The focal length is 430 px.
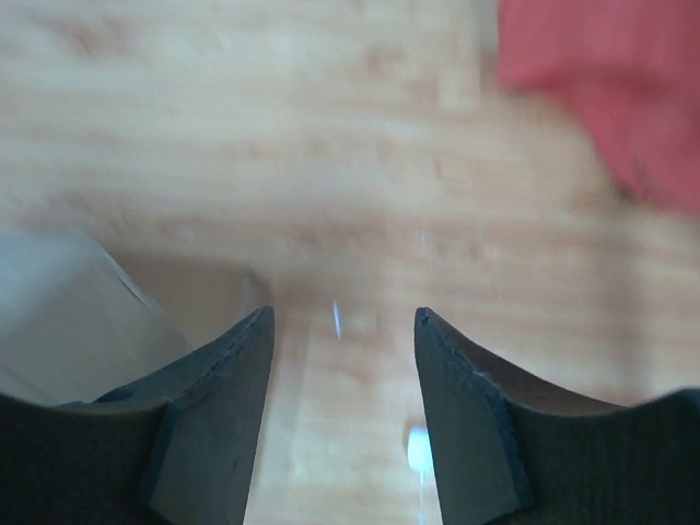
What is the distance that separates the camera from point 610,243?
1.222 ft

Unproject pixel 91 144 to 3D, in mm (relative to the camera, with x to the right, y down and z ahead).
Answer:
(-254, -114, 419)

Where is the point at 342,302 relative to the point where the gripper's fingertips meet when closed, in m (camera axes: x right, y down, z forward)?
(0.003, 0.018, 0.225)

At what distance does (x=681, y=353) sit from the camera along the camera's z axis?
1.150 ft

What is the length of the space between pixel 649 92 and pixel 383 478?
350 mm

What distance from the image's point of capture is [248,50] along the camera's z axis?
1.415 feet

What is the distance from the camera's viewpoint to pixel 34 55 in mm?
443

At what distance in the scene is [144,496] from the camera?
62 mm

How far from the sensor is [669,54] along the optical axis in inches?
10.18

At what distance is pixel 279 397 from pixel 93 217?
0.246m

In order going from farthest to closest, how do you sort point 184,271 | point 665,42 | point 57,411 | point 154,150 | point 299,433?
point 154,150 > point 184,271 > point 299,433 > point 665,42 > point 57,411

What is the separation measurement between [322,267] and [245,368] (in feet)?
0.894

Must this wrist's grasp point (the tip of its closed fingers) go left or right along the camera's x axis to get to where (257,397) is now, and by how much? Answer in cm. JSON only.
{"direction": "left", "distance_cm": 2.0}

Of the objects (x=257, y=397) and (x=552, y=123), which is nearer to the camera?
(x=257, y=397)

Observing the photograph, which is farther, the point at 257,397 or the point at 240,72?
the point at 240,72

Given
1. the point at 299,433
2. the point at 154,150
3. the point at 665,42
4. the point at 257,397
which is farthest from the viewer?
the point at 154,150

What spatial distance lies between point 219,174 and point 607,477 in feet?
1.326

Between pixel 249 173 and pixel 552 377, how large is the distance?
12.75 inches

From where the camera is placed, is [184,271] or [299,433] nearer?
[299,433]

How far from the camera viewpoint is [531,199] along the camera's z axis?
384mm

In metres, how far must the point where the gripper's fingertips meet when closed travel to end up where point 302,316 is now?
0.229

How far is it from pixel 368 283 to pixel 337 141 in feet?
0.459

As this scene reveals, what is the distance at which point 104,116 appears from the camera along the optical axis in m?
0.424

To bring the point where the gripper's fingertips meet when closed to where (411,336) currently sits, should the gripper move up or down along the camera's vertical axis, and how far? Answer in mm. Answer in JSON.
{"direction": "down", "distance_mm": 46}

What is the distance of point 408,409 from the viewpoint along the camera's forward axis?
353 millimetres

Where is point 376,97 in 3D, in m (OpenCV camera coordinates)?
(0.029, -0.158, 0.413)

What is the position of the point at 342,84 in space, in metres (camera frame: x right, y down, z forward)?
(-0.004, -0.172, 0.418)
